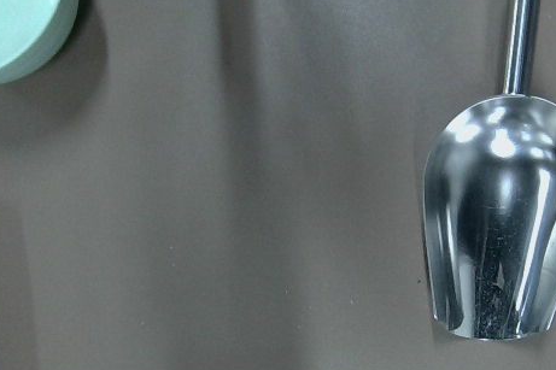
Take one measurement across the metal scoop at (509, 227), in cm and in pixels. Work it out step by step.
True size ~ 17.6 cm
Edges: (509, 33), (509, 338)
Size in pixels = 338 - 33 = 305 px
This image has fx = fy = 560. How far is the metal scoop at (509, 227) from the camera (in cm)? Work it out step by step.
Depth = focal length * true size / size in pixels = 560 * 17.6 / 305 = 32.3 cm
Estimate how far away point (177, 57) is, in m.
0.37
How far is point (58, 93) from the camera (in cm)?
37.7
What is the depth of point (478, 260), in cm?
33.2
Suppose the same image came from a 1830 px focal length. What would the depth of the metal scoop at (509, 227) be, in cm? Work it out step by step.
Depth = focal length * true size / size in pixels = 1830 * 17.6 / 305 = 105.6 cm
